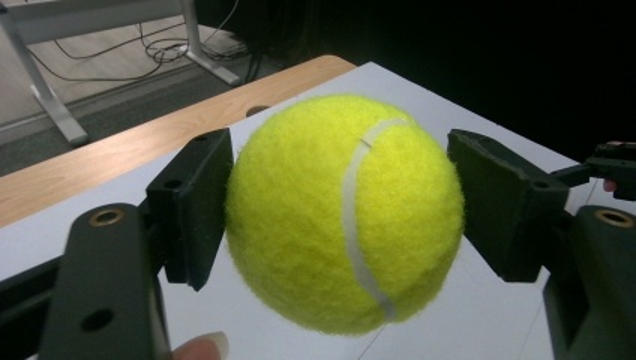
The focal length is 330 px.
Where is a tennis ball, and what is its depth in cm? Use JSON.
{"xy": [345, 200], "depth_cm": 6.0}
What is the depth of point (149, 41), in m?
2.144
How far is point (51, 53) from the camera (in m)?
1.897
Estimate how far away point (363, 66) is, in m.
0.606
